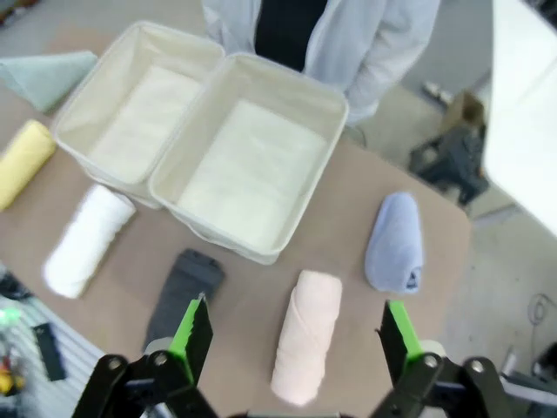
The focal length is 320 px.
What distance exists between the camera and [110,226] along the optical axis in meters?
0.485

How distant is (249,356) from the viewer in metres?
0.523

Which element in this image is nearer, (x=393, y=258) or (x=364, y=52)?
(x=393, y=258)

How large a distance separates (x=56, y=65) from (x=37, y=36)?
1962mm

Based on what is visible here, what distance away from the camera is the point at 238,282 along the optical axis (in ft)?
1.799

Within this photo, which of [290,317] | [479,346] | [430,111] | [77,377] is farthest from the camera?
[430,111]

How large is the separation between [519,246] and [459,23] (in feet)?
6.017

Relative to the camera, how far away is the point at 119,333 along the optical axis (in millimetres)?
506

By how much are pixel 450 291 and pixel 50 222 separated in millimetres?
841

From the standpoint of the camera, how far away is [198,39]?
491mm

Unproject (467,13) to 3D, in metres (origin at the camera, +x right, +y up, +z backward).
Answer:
(1.679, 1.814, -2.039)

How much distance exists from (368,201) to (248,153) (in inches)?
9.84

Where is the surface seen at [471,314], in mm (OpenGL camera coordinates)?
(1105, -564, -1534)

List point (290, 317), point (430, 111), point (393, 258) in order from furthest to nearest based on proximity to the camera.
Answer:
point (430, 111) > point (290, 317) > point (393, 258)

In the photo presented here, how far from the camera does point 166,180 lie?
0.474 meters

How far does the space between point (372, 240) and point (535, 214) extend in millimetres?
547

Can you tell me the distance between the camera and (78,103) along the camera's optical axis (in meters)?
0.457

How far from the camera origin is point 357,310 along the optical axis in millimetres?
558

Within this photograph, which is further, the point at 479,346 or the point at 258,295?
the point at 479,346

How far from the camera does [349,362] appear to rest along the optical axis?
536 millimetres

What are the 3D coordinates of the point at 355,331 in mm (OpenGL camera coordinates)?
(140, -212, -550)

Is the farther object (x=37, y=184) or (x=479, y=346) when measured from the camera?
(x=479, y=346)

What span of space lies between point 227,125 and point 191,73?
146 millimetres
